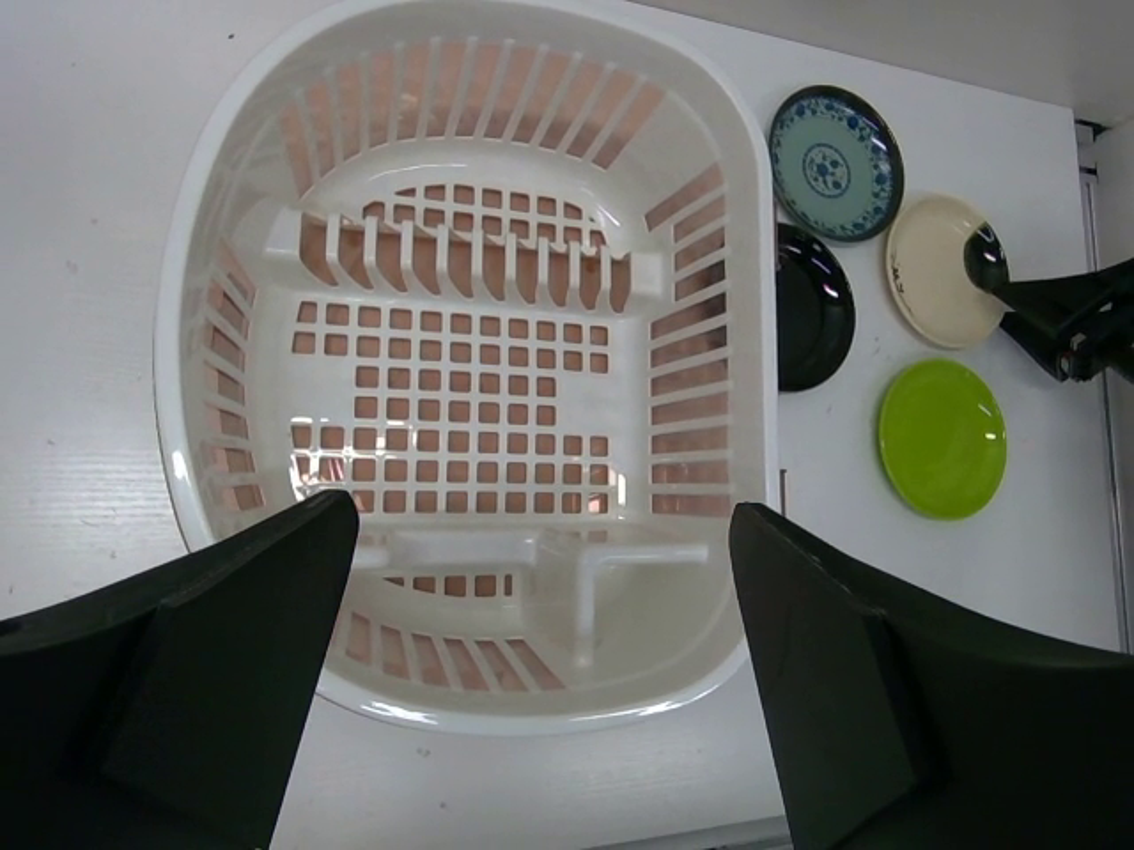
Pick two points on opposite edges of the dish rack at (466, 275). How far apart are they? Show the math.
Physical span ≈ 32.5 cm
Edges: (156, 366), (773, 366)
Span in pixels = 773 - 156 = 617 px
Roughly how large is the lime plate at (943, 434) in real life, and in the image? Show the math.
Physical span ≈ 14.9 cm
Edges: (943, 360), (943, 517)
Span in pixels = 517 - 360 = 157 px
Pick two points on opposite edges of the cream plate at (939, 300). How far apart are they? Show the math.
Physical span ≈ 15.1 cm
Edges: (926, 198), (957, 347)
Span in pixels = sqrt((957 - 926)^2 + (347 - 198)^2) = 152 px
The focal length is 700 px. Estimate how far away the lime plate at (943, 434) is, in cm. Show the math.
Distance = focal length * physical span / span in pixels = 700 * 14.9 / 157 = 66.4 cm
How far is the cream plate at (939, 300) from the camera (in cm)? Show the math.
Distance = focal length * physical span / span in pixels = 700 * 15.1 / 152 = 69.5 cm
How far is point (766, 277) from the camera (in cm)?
42.1
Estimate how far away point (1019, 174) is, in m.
0.734
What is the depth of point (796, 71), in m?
0.653
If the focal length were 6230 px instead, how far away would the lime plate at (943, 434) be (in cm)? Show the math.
Distance = focal length * physical span / span in pixels = 6230 * 14.9 / 157 = 591.3 cm
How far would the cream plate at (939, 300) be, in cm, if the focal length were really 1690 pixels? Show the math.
Distance = focal length * physical span / span in pixels = 1690 * 15.1 / 152 = 167.9 cm
